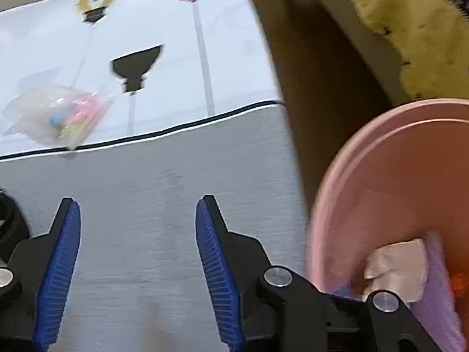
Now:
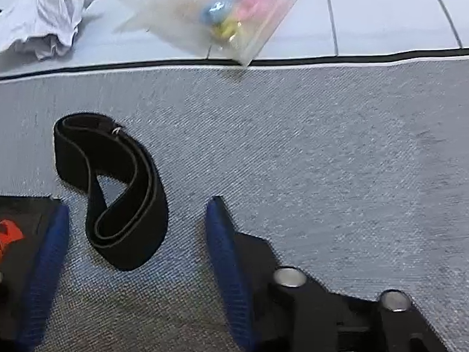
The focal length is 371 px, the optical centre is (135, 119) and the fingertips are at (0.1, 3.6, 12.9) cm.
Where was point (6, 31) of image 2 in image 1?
out of view
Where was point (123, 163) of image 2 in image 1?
[3, 209]
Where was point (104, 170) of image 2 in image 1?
out of view
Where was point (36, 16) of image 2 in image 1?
out of view
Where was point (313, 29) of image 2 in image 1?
[119, 121]
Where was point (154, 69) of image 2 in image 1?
[24, 157]
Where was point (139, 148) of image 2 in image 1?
[13, 202]
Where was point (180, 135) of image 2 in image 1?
[37, 193]
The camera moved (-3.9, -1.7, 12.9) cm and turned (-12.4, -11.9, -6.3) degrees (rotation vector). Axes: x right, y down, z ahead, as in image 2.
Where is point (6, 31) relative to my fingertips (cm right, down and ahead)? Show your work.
Same point in image 1: out of view, so can't triangulate
Depth ≈ 25.1 cm
Right of the camera ≈ -9.3 cm
Down from the camera ≈ -6.3 cm
From the fingertips = (right, down, depth) - fingertips = (-9.3, -6.3, 25.1) - (0.1, 3.6, 12.9) = (-9.4, -9.9, 12.2) cm
Between the fingers? no
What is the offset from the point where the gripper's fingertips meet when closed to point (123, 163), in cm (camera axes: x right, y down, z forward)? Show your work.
Same point in image 1: (3, 209)
Lens distortion: too large to triangulate
Depth ≈ 14.0 cm
Right of the camera = (x - centre x) · depth / focal length = (123 - 135) · 14.0 / 371 = -0.5 cm
Down from the camera = (y - centre y) · depth / focal length = (163 - 119) · 14.0 / 371 = 1.7 cm
From the fingertips = (right, down, depth) - fingertips = (-0.5, 1.7, 14.0) - (0.1, 3.6, 12.9) = (-0.6, -1.9, 1.1) cm
Between the fingers? no
